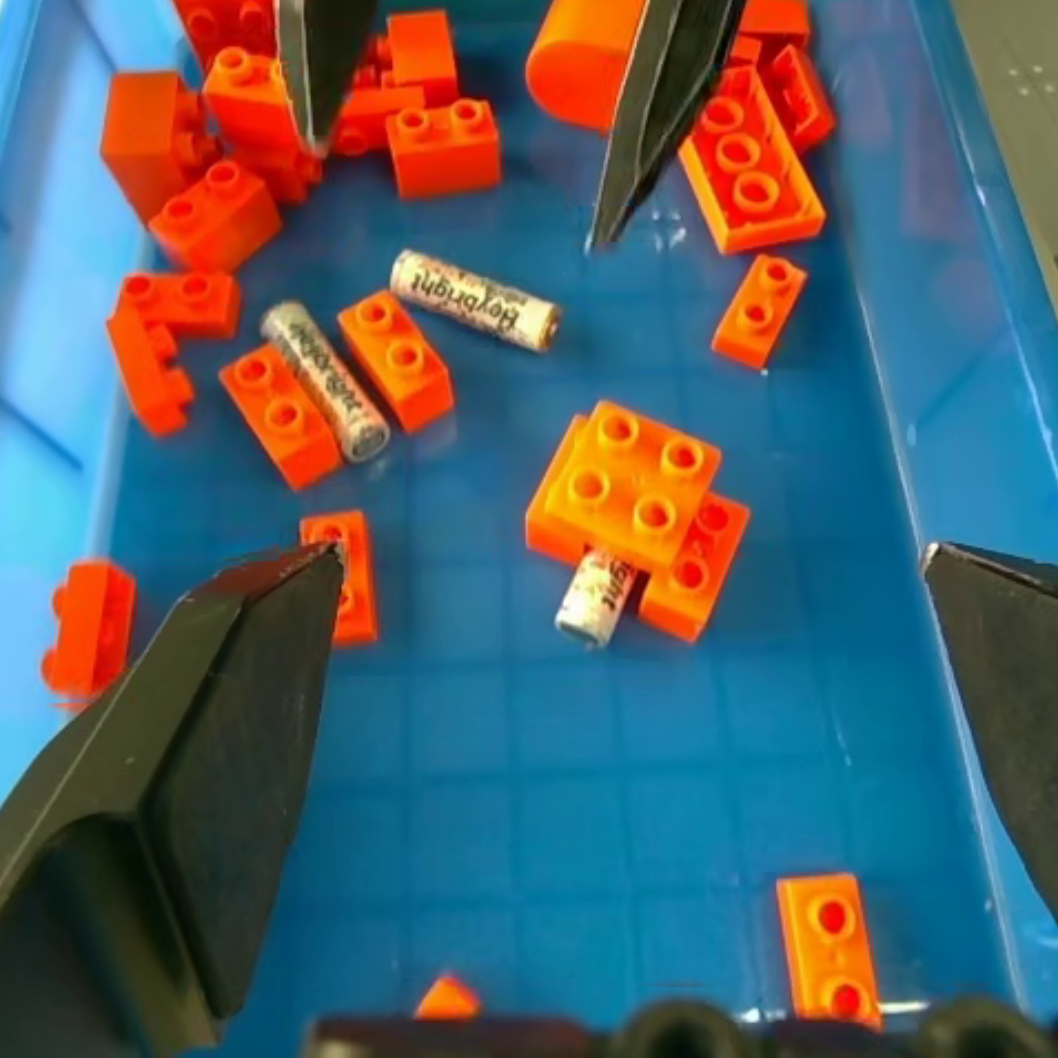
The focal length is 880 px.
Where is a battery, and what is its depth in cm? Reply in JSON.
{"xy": [486, 304], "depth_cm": 23.1}
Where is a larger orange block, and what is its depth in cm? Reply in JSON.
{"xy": [821, 912], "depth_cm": 17.9}
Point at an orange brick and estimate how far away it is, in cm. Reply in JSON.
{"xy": [289, 426], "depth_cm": 20.6}
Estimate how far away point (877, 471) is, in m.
0.23
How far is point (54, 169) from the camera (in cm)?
20.8
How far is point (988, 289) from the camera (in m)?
0.18
